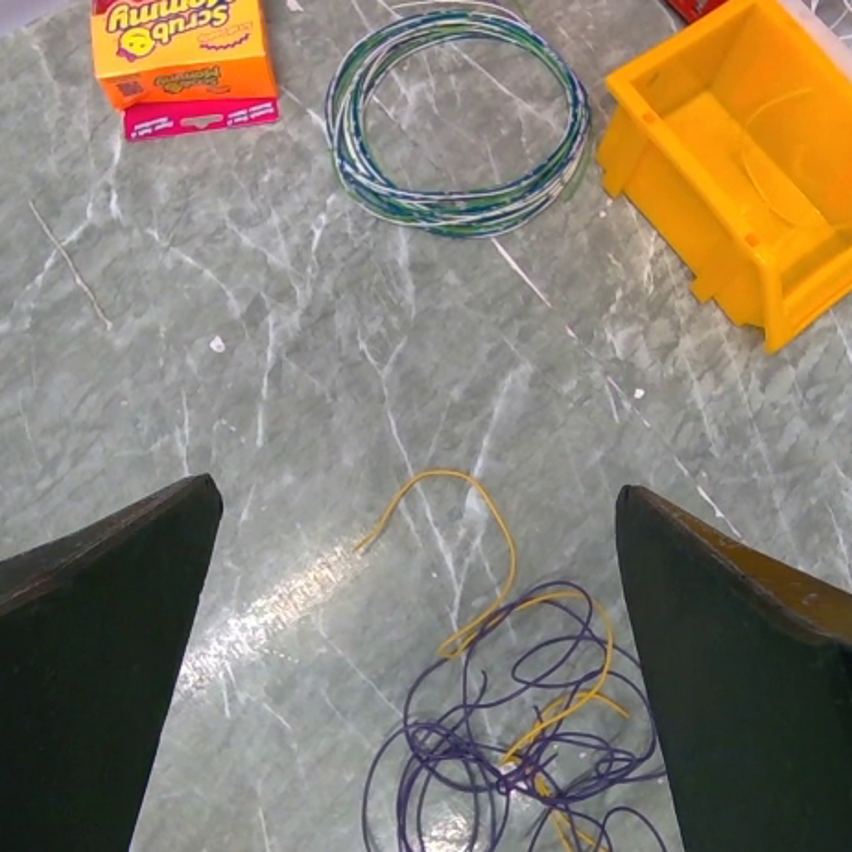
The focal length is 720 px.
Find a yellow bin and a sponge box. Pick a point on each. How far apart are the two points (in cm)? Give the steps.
Yellow bin: at (779, 179), depth ≈ 47.8 cm
Sponge box: at (189, 45), depth ≈ 44.1 cm
Gap in the image plane ≈ 38.7 cm
Depth gap = 47.8 - 44.1 = 3.7 cm
Total distance = √(gap in the image plane² + depth gap²) = √(38.7² + 3.7²) = 38.9 cm
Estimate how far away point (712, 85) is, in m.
0.487
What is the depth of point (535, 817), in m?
0.383
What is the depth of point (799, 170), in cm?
46.7
